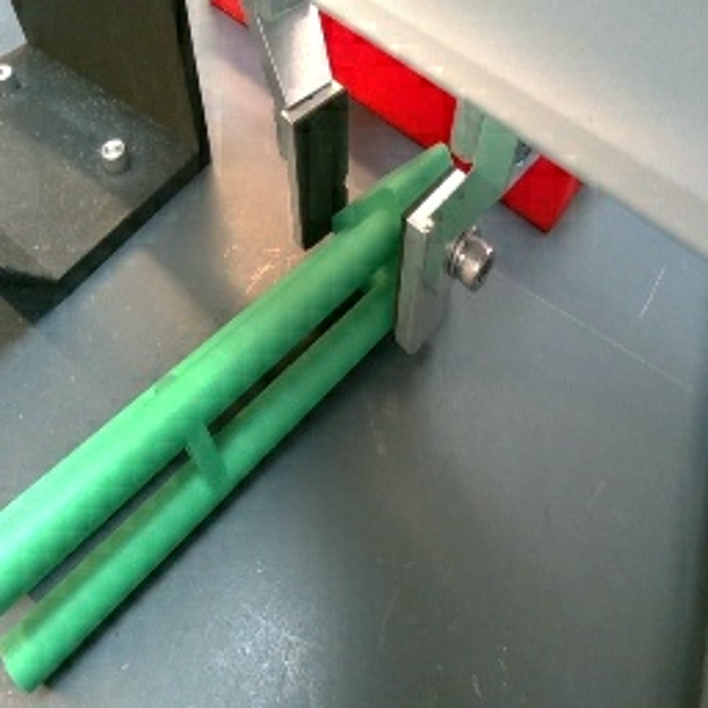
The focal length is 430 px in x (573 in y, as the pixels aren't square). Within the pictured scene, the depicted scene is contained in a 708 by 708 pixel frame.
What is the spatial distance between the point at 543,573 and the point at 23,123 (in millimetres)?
241

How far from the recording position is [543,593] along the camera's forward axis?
4.57 inches

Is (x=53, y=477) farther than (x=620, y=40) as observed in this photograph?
Yes

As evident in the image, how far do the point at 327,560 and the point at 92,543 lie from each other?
0.064 meters

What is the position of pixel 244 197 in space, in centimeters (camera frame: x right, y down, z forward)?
(-4.3, -5.0, 18.3)

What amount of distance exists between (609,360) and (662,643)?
0.070 meters

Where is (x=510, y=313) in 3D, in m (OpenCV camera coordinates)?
(0.061, -0.011, 0.161)

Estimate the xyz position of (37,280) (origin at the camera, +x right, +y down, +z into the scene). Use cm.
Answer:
(-10.3, -1.8, 14.3)

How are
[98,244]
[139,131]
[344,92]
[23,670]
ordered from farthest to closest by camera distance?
[139,131]
[98,244]
[344,92]
[23,670]

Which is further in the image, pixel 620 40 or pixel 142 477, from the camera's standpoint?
pixel 142 477

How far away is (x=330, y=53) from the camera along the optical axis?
21.8cm

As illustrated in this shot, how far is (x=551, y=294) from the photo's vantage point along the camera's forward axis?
6.56 inches

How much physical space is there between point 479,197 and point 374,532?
0.242ft

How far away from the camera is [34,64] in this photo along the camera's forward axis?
0.210 metres

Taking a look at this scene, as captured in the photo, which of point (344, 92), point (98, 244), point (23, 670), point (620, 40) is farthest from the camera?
point (98, 244)

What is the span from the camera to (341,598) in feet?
0.371

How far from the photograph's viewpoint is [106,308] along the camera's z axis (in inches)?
6.01

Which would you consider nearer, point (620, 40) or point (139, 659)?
point (620, 40)

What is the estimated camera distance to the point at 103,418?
0.437 ft

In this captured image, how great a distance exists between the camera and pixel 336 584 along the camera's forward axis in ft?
0.376

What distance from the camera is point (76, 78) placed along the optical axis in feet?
0.674

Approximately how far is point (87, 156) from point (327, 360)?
13.0 centimetres

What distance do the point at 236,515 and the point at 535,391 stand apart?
101mm
